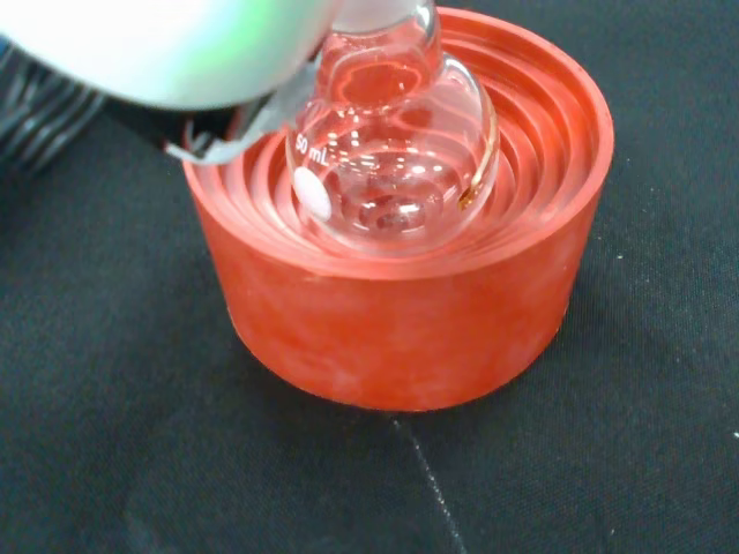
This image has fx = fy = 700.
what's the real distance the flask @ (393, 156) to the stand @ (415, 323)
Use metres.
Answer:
Roughly 0.036 meters
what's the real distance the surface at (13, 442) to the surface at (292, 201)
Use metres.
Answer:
Roughly 0.084 meters
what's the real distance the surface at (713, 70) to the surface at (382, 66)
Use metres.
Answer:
Roughly 0.161 meters
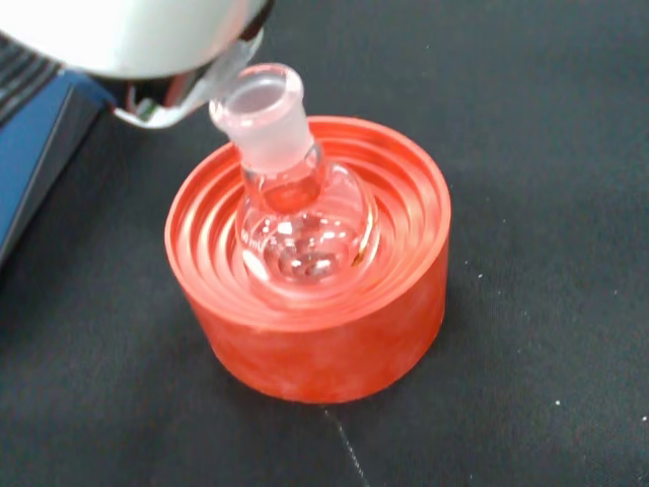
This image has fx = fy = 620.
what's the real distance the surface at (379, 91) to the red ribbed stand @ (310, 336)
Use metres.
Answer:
Roughly 0.175 meters
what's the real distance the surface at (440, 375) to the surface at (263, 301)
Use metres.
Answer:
Roughly 0.067 meters
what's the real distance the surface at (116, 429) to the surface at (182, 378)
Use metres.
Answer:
Roughly 0.027 meters
